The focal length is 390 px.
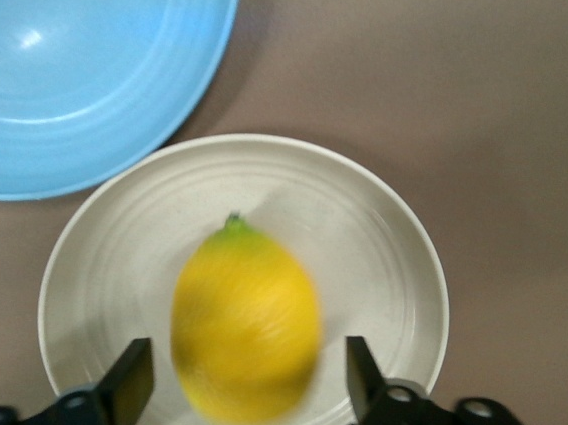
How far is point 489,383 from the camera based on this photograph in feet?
0.774

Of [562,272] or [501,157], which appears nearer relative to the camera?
[501,157]

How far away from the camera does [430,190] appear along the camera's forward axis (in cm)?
19.9

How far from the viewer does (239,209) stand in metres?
0.192

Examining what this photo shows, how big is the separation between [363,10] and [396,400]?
6.05 inches

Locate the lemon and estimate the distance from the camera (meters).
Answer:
[244,324], 0.160 meters

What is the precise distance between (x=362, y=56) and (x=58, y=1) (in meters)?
0.137

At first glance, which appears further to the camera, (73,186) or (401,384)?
(73,186)

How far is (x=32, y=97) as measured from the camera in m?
0.177

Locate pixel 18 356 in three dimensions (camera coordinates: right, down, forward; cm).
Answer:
(-15.8, 8.6, 22.7)

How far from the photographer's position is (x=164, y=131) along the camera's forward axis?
0.541 ft

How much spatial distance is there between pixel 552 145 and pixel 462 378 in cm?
14.2

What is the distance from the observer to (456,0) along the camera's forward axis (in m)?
0.169

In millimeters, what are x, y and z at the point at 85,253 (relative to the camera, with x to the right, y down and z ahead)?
(-98, 20, 189)

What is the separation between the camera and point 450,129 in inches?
7.43

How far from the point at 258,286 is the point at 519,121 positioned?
0.148m

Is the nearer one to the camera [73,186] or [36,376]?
[73,186]

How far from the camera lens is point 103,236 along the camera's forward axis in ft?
0.619
